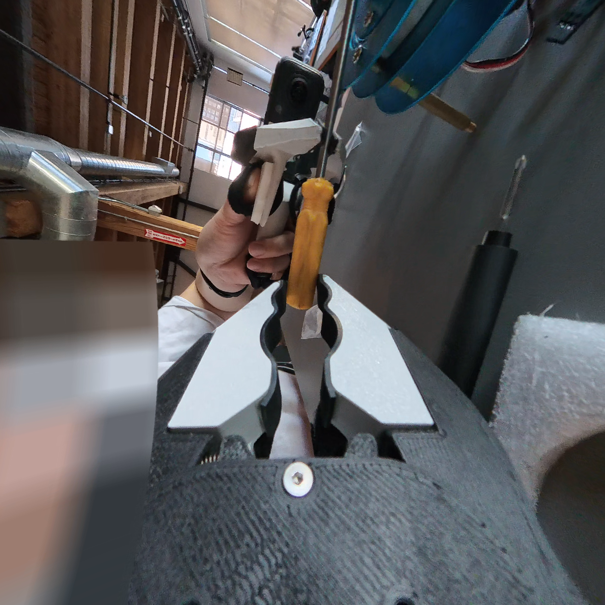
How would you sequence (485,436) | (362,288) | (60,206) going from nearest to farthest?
(485,436) → (362,288) → (60,206)

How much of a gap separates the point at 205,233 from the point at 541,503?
0.872ft

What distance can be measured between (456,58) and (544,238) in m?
0.077

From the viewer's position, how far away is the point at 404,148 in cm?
19.6

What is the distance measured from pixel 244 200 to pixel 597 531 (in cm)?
21.7

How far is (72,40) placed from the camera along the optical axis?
9.263 ft

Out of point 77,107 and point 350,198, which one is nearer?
point 350,198

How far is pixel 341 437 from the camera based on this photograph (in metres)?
0.191

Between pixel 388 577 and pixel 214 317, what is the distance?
0.350 metres

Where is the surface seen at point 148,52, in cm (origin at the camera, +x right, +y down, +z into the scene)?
(-277.8, -451.7, 459.1)

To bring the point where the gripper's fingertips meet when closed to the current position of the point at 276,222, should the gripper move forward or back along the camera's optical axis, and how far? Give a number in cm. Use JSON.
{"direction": "forward", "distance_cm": 6.8}

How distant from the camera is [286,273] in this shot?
0.809 feet

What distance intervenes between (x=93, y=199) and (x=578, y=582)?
3.130 m

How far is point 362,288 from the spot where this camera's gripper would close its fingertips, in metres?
0.077

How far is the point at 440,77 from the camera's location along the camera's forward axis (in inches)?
4.07

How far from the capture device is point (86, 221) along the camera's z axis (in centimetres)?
224.9

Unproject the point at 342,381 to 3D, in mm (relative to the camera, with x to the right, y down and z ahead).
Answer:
(12, 23, 75)

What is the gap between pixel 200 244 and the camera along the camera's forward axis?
0.250 m

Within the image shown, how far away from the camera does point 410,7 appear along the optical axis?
84 mm

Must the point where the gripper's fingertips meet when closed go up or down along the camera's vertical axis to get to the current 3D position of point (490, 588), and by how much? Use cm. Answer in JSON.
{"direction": "down", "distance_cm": 5.6}

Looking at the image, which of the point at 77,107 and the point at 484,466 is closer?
the point at 484,466

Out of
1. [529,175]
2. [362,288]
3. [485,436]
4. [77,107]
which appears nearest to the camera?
[485,436]

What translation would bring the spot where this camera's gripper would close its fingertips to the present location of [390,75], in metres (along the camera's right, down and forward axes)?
(0.039, -0.084, -0.044)

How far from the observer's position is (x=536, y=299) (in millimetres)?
97

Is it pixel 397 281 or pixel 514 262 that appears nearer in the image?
pixel 514 262

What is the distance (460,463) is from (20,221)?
10.099ft

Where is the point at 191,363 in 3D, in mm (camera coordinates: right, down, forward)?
(-36, 19, 82)
